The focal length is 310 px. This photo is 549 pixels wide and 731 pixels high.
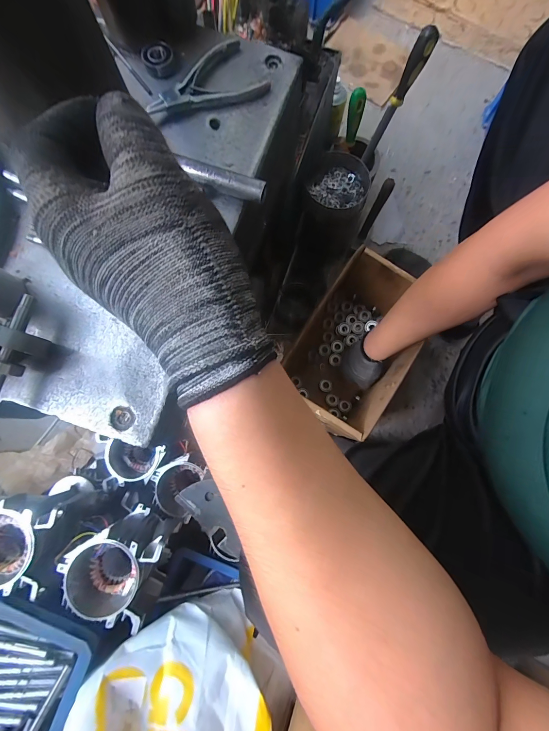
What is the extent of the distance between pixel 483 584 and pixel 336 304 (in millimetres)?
564

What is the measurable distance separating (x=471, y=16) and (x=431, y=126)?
38.2 centimetres

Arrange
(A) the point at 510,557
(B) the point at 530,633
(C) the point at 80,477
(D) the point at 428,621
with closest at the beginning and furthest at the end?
1. (D) the point at 428,621
2. (B) the point at 530,633
3. (A) the point at 510,557
4. (C) the point at 80,477

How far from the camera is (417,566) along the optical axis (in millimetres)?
168

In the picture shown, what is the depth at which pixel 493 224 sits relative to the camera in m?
0.320

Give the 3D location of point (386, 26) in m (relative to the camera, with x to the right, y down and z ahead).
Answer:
(0.344, -1.037, 0.939)

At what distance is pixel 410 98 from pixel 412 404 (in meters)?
0.842

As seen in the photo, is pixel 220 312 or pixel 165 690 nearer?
pixel 220 312

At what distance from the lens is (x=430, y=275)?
0.398 m

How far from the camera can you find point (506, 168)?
1.250 feet

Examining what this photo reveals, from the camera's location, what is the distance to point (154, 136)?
12.9cm

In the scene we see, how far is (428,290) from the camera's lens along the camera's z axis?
1.318ft

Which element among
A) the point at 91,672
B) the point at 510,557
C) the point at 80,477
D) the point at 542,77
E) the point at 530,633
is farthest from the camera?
the point at 80,477

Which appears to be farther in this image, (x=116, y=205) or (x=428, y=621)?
(x=428, y=621)

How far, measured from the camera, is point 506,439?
0.882 ft

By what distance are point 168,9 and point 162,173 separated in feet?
1.218

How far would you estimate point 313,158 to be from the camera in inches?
23.52

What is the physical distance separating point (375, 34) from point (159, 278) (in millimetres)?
1299

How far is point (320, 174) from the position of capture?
0.615m

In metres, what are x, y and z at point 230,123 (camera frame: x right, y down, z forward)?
(-0.048, -0.263, 0.333)

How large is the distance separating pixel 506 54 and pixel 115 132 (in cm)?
134.0

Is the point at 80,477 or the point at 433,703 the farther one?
the point at 80,477

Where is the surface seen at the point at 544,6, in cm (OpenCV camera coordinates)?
(78.0, -103.8, 88.5)
